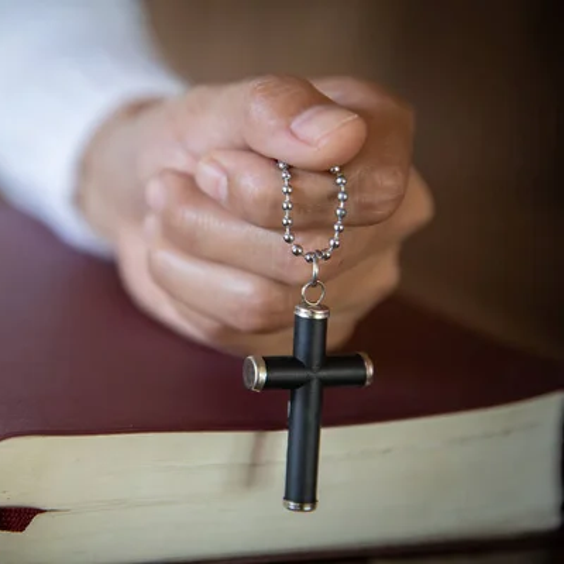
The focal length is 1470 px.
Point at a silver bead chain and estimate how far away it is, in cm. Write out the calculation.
Position in the image: (332, 240)
Edge pixels: (316, 305), (329, 169)
Span in the image = sqrt((329 - 316)**2 + (305 - 169)**2) = 137 px
Actual span ~ 3.7 cm
Distance from the camera = focal length * actual span / span in the image = 1470 * 3.7 / 137 = 39.7 cm
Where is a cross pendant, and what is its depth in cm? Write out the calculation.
Position in the image: (306, 395)
Edge pixels: (296, 511), (313, 305)
Span in the image = sqrt((313 - 296)**2 + (511 - 305)**2) = 207 px
Actual span ~ 5.4 cm
Distance from the camera = focal length * actual span / span in the image = 1470 * 5.4 / 207 = 38.3 cm
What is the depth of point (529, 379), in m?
0.44
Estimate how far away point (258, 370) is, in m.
0.38
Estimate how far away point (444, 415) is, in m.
0.42
